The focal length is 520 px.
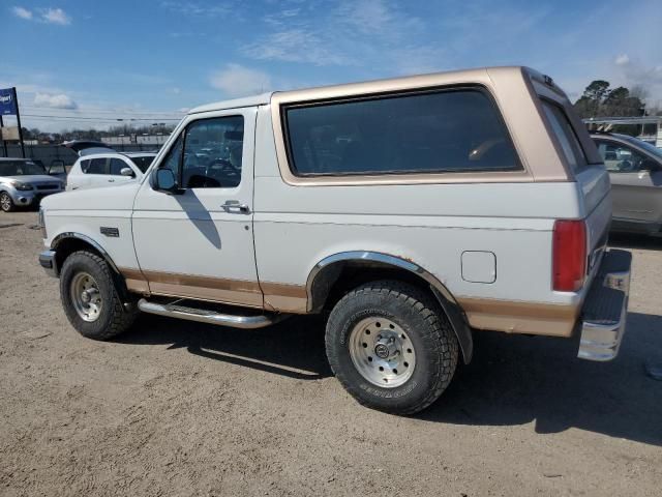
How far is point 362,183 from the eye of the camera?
10.9 ft

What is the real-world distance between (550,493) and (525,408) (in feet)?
2.97

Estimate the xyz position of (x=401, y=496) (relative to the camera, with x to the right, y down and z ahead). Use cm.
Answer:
(37, 130, 272)

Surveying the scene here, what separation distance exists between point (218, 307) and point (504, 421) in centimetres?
248

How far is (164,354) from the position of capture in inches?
185

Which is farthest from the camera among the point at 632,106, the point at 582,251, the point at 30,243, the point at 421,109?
the point at 632,106

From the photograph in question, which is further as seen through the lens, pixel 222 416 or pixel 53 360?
pixel 53 360

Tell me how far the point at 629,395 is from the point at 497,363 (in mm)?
951

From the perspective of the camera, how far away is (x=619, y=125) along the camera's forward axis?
1669cm

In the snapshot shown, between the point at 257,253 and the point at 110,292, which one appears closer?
the point at 257,253

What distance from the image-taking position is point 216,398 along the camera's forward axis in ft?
12.6

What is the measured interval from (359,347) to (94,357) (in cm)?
257

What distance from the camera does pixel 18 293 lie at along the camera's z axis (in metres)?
6.87

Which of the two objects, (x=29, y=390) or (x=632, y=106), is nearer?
(x=29, y=390)

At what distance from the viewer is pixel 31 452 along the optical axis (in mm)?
3213

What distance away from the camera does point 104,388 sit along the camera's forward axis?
4.04 meters

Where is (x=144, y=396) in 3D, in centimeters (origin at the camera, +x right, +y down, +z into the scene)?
(-141, 111, 390)

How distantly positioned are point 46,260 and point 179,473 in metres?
3.20

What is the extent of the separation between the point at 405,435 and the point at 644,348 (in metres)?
2.52

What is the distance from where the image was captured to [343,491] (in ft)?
9.12

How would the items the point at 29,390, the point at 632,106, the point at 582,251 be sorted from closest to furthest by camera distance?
the point at 582,251 < the point at 29,390 < the point at 632,106

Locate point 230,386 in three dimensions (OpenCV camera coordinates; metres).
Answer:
(-0.78, 1.07, 4.01)

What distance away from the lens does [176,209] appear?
4.16 meters
